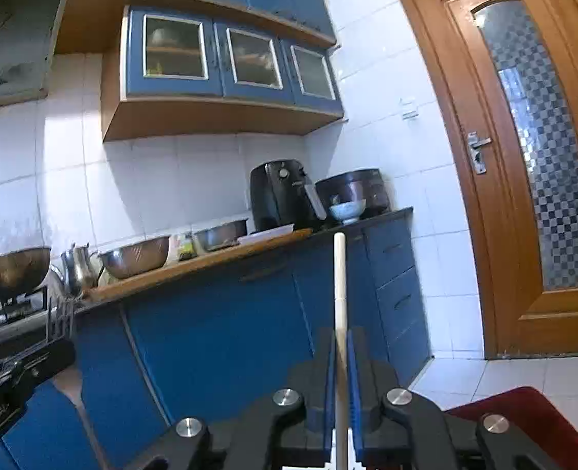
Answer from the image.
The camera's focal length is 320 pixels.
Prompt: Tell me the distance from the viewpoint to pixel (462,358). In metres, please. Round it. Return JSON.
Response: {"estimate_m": 1.33}

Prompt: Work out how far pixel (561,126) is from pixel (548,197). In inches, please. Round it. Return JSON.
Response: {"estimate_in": 12}

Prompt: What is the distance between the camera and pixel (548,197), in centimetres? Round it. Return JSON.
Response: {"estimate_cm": 95}

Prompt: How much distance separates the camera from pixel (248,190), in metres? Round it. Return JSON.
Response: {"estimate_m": 1.47}

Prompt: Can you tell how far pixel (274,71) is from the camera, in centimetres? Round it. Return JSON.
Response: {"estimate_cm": 124}

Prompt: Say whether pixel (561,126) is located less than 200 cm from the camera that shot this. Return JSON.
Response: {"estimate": true}

